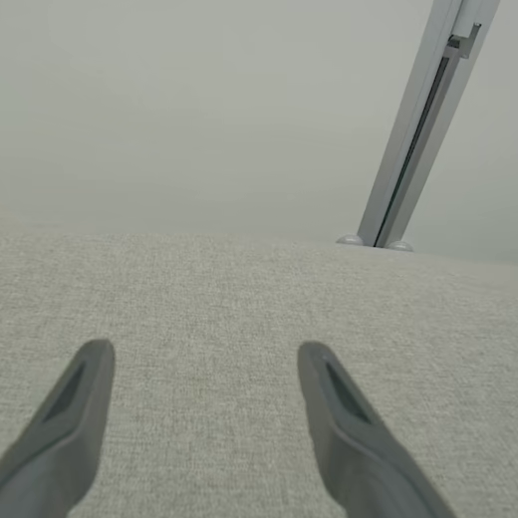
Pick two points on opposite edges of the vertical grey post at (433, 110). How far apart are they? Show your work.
Real span ≈ 6.3 cm
Edges: (402, 98), (451, 117)
Span in pixels = √((451 - 402)² + (117 - 98)²) = 53 px
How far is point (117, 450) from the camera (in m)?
0.170
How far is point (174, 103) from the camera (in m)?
0.556
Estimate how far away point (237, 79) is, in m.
0.542
